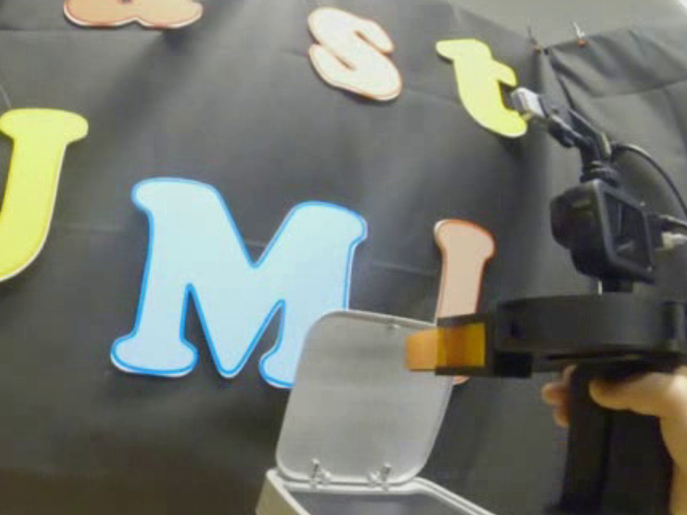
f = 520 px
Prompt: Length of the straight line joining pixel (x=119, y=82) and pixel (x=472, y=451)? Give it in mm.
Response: Roughly 715 mm.

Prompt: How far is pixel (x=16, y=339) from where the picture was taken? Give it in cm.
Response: 44.4 cm or so.

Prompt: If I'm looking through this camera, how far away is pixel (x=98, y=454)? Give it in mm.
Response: Maybe 474 mm.

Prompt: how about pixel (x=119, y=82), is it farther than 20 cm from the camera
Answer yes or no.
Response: Yes

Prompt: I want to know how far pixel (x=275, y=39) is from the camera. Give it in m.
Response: Roughly 0.642 m from the viewpoint.

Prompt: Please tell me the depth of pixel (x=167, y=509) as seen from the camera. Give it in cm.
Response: 50.9 cm.

